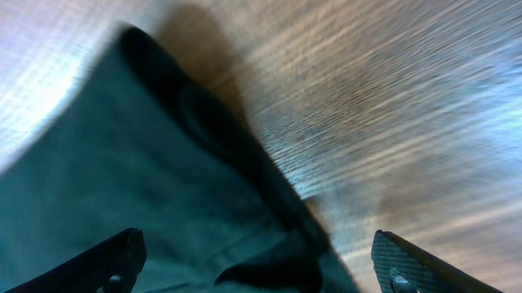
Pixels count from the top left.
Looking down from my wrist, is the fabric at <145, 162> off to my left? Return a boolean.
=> true
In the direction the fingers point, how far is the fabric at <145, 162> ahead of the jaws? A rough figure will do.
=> Roughly 1 inch.
